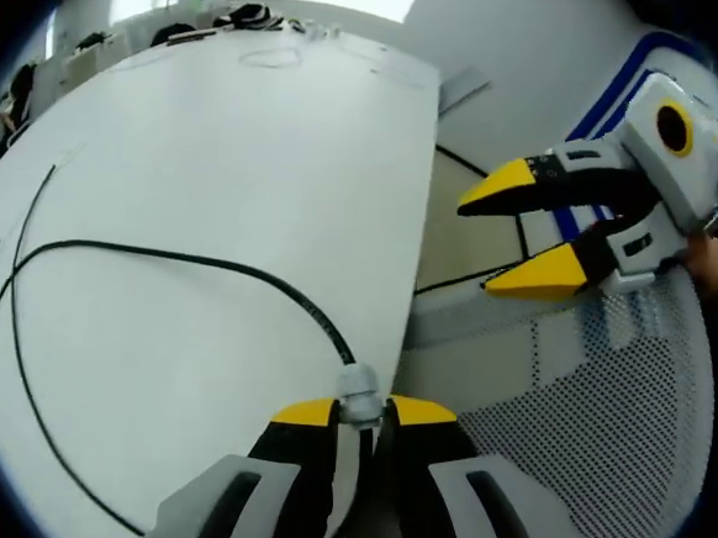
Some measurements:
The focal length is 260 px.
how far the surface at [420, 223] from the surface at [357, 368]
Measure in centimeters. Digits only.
23.0
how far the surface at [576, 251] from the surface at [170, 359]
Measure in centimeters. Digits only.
26.5
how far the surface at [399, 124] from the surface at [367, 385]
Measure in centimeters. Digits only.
48.7
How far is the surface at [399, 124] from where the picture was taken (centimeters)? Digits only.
45.4
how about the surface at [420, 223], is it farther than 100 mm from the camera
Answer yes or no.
Yes.
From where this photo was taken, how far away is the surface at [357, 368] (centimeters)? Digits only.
12.0
